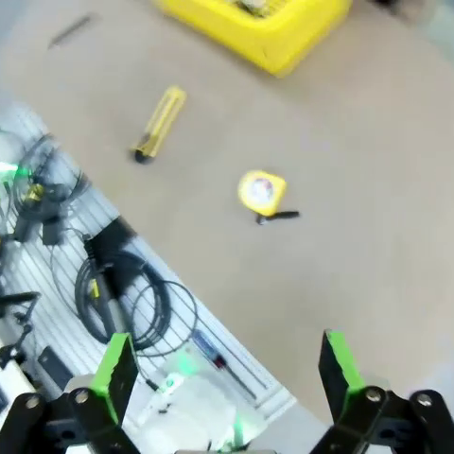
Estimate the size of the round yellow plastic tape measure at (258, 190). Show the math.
Real size ~ 6.6 cm
Endpoints: (239, 182), (280, 200)
Size in pixels = sqrt((280 - 239)**2 + (200 - 182)**2) = 45 px
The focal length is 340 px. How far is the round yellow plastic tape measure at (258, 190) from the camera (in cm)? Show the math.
Depth = focal length * real size / size in pixels = 340 * 6.6 / 45 = 49.9 cm
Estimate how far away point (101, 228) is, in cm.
74.3
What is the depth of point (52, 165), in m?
0.785
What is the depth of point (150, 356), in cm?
68.9
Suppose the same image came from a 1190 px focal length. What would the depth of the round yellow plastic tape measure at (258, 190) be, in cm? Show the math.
Depth = focal length * real size / size in pixels = 1190 * 6.6 / 45 = 174.5 cm
